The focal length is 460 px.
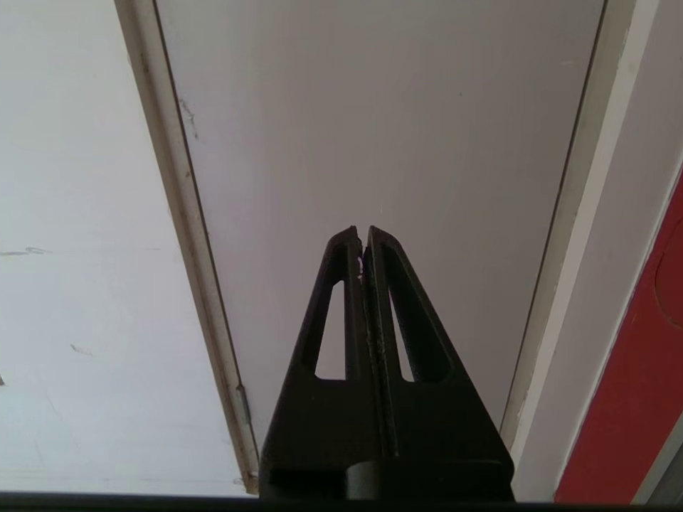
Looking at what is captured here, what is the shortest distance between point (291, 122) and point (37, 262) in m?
0.45

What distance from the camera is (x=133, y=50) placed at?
1.757 feet

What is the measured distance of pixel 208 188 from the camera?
655mm

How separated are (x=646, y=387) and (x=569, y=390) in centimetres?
16.0

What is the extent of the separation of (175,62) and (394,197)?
33.3cm

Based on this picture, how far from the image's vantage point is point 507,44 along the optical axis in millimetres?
550

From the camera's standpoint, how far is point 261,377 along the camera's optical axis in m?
0.87

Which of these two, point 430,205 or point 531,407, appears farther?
point 531,407

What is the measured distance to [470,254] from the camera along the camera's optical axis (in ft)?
2.32

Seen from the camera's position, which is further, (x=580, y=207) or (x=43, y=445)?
(x=43, y=445)

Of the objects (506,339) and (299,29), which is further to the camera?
(506,339)

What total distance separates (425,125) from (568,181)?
8.46 inches

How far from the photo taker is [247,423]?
0.94 m

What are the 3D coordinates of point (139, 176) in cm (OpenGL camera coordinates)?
(-27.3, 10.7, -61.2)

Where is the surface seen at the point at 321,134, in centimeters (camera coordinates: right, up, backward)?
(-2.7, 16.0, -61.1)

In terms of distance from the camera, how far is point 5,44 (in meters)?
0.52

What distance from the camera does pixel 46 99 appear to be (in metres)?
0.56

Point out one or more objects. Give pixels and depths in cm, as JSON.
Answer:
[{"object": "plain white door", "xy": [378, 142], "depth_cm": 61.5}]
